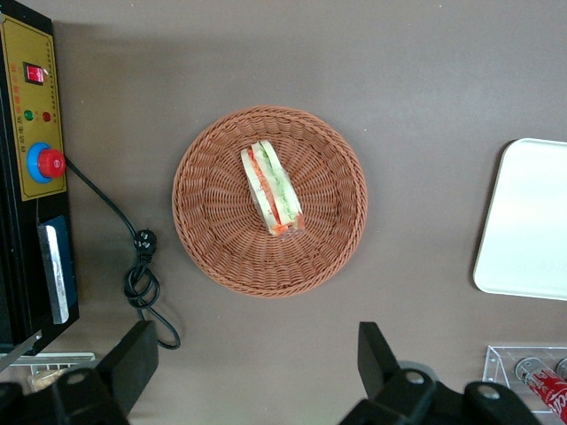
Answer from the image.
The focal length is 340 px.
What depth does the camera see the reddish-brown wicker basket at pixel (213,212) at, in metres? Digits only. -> 0.56
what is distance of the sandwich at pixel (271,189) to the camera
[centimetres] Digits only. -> 47
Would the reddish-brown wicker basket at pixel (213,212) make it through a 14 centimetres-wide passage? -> no
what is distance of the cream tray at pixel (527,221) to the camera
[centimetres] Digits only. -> 57
